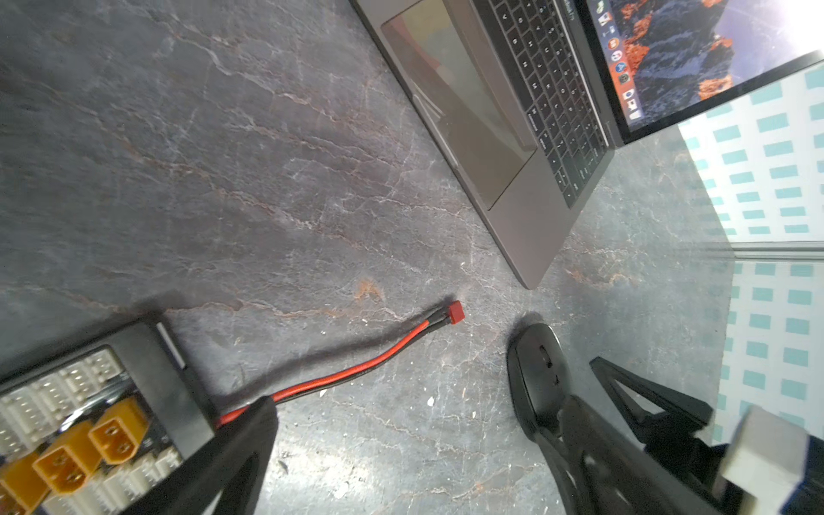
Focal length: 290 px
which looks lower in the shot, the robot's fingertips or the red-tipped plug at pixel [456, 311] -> The robot's fingertips.
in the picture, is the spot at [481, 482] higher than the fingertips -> Nope.
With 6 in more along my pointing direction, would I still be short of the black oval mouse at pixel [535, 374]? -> Nope.
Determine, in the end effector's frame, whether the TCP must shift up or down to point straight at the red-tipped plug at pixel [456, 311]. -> Down.
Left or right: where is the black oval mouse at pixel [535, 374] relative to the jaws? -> Right.
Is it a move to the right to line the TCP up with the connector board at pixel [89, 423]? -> Nope.
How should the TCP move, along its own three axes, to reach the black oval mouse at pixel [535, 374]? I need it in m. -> 0.10 m to the right, 0.11 m down and 0.11 m forward.
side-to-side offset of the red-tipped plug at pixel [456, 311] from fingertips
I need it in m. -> 0.03 m to the right.
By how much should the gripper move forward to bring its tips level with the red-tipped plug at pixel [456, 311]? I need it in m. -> 0.10 m.
